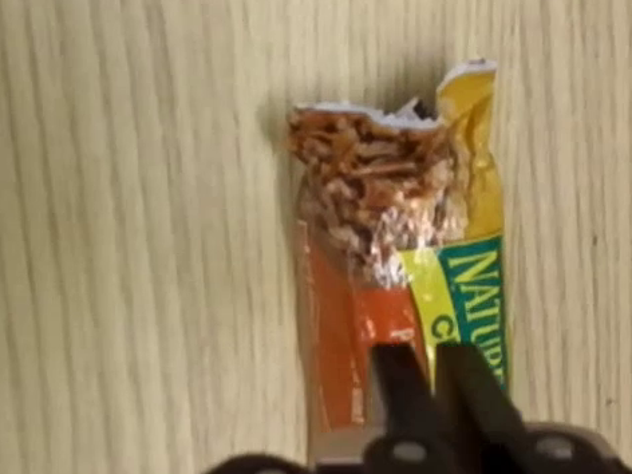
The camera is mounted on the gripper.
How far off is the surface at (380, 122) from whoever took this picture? 19.9 centimetres
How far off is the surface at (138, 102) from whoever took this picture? 20.7 centimetres
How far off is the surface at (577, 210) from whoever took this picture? 24.0 centimetres
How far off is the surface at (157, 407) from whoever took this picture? 22.0 centimetres
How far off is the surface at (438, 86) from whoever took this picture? 22.5 centimetres
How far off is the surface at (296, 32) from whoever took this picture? 21.4 centimetres
